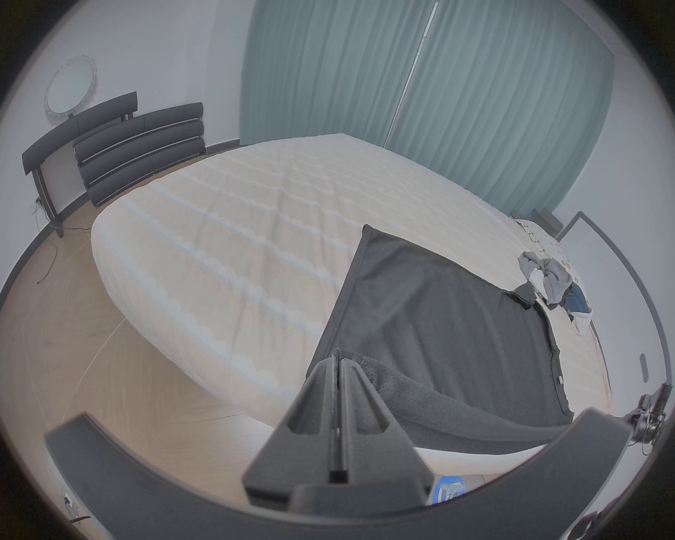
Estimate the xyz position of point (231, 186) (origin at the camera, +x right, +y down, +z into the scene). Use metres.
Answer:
(-0.236, -0.187, 0.353)

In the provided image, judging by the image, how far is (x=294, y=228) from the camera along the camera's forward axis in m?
0.308

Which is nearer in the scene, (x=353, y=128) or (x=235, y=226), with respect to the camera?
(x=235, y=226)

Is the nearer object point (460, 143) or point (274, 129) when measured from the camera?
point (460, 143)

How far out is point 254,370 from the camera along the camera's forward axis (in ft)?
0.527

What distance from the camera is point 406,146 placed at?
1.297 metres

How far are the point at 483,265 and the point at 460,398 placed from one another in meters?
0.373

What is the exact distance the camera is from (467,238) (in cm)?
47.7

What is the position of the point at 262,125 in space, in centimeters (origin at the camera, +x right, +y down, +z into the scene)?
(-84.6, -163.9, 164.3)

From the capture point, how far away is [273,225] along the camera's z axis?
0.298 metres

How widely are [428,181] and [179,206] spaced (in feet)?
3.228

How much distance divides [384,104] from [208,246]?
1.709 meters

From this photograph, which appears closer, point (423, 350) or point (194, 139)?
point (423, 350)

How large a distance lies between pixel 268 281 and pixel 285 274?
2.6 centimetres

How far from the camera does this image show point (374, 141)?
1370 mm

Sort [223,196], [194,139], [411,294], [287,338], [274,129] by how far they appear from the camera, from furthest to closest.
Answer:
[274,129] → [194,139] → [223,196] → [411,294] → [287,338]

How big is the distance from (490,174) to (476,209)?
0.882 m

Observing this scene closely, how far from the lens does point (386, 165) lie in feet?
2.539

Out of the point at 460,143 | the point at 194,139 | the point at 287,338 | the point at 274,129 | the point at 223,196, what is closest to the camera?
the point at 287,338

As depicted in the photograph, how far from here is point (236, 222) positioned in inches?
11.12

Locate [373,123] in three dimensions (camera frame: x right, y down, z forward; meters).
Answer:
(0.310, -1.247, 1.277)

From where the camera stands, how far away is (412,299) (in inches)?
10.27

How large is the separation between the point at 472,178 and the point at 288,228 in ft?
5.637
